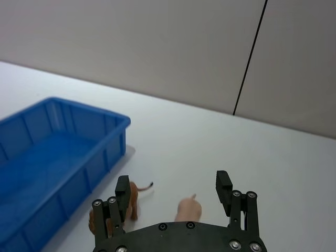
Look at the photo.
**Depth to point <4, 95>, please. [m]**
Depth: 0.512 m.

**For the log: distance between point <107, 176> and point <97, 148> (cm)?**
Estimated: 7.0 cm.

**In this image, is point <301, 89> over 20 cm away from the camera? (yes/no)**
Yes.

